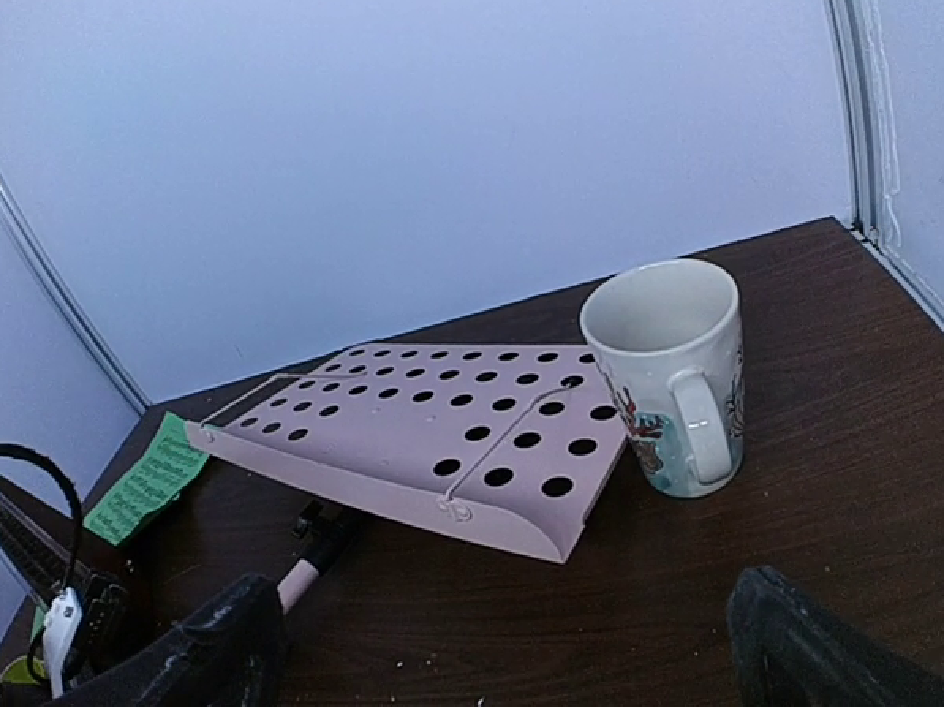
How far are the fingers' ends from the white mug (mm)?
197mm
